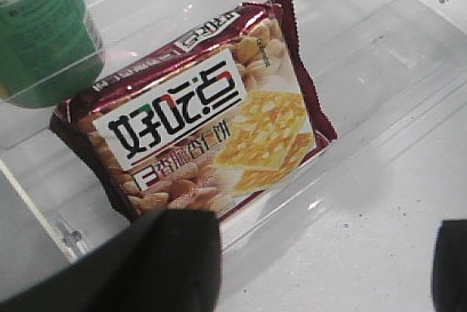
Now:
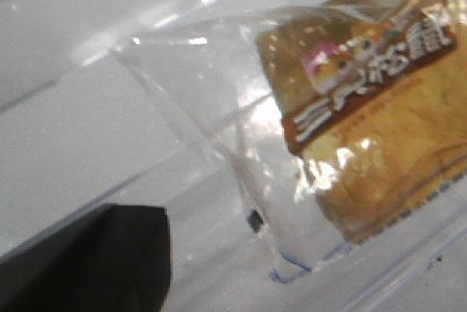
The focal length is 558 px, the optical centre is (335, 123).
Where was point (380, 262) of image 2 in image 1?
[344, 46]
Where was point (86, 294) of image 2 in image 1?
on the gripper
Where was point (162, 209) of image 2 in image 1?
on the gripper
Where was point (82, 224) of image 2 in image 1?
on the gripper
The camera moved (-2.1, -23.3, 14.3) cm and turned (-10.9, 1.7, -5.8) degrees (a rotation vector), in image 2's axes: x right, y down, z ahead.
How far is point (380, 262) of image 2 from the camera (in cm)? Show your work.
Same point in image 1: (344, 46)
Lens distortion: small
Without the rotation = (344, 46) rotated by (10.9, -1.7, 5.8) degrees = (341, -66)
Shift in y = -66 − 262 = -328 px
Pixels from centre = -66 − 123 = -189 px
Depth = (focal length × move down − pixels from centre × move ahead) ÷ shift = (558 × (-23.3) − (-189) × 14.3) ÷ (-328) = (-13001.4 − (-2702.7)) ÷ (-328) = -10298.7 ÷ (-328) = 31.4 cm
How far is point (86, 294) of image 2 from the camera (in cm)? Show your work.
Same point in image 1: it moves with the camera, so can't triangulate
Depth by eye ≈ 8.2 cm
